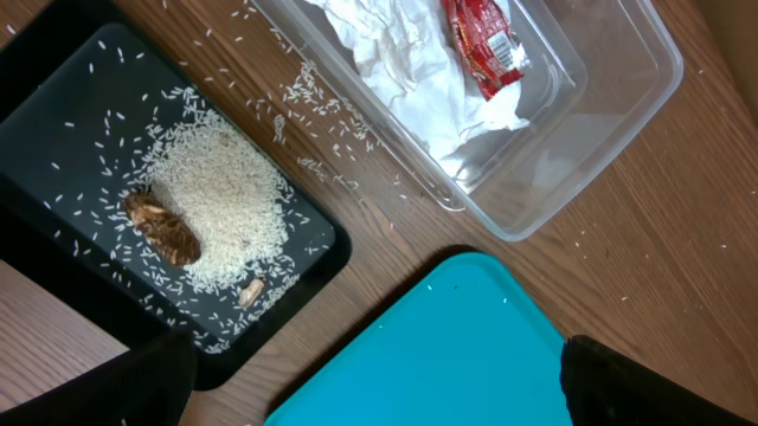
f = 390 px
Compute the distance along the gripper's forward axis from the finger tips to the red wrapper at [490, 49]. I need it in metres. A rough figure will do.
About 0.27 m, forward only.
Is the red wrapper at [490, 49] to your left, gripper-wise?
Nope.
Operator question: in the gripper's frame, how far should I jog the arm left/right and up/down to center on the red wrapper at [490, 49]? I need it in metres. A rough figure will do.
Move the gripper 0.09 m right and 0.06 m up.
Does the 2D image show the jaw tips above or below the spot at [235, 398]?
The jaw tips appear above the spot at [235, 398] in the 2D image.
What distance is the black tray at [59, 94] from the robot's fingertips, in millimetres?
Around 325 mm, I'd say.
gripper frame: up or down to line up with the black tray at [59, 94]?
In the gripper's own frame, pointing straight at the black tray at [59, 94] requires the gripper to move up.
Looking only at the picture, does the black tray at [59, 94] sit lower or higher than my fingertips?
In the picture, the black tray at [59, 94] appears higher than the fingertips.
